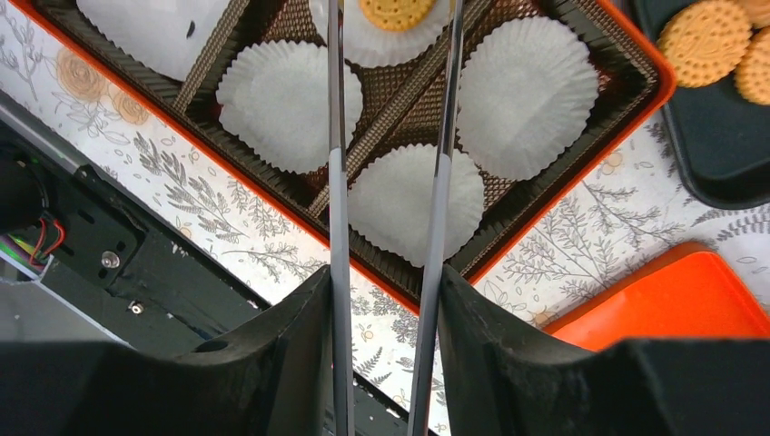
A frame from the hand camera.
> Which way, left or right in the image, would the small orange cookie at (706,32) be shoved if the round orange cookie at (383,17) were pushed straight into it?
right
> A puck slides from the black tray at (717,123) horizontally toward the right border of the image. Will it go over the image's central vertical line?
no
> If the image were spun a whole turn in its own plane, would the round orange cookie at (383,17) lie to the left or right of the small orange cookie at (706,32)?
left
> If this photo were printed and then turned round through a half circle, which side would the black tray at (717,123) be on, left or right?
left
